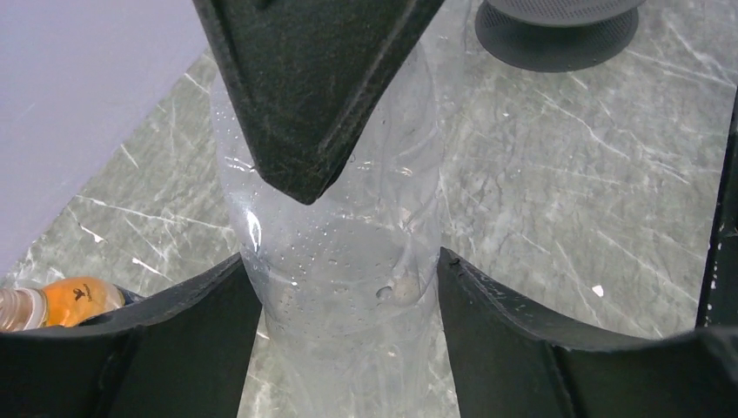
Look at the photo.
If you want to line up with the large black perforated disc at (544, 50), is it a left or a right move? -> right
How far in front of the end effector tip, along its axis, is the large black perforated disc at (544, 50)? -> approximately 37.1 centimetres
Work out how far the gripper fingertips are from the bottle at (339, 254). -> approximately 1.7 centimetres
